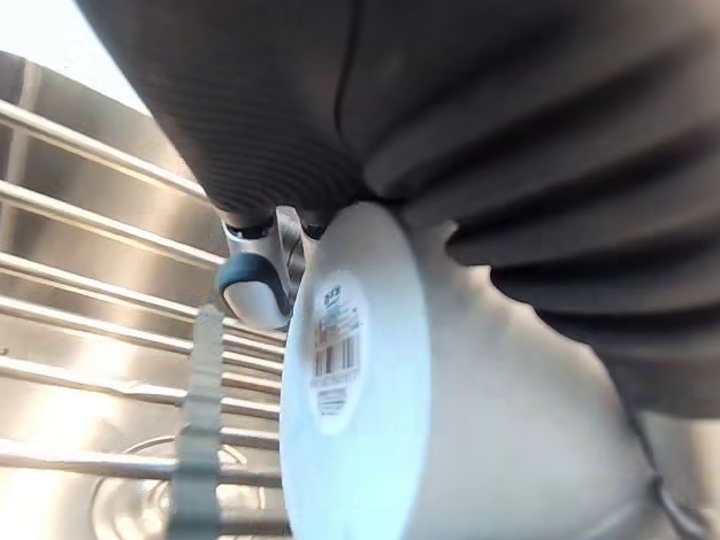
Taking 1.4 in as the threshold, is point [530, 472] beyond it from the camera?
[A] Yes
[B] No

[A] Yes

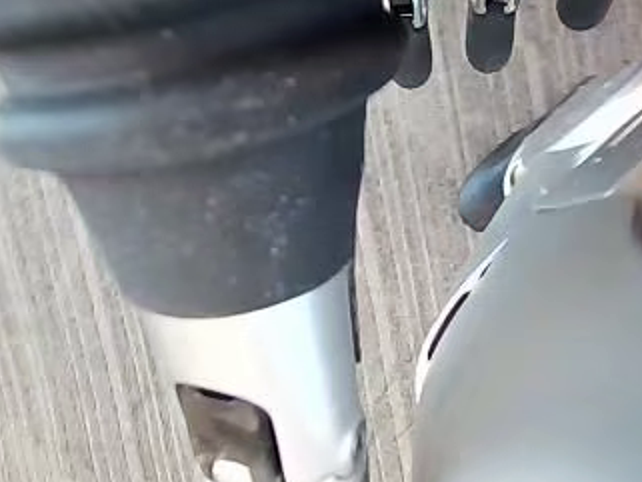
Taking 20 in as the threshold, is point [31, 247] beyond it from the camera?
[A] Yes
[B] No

[A] Yes

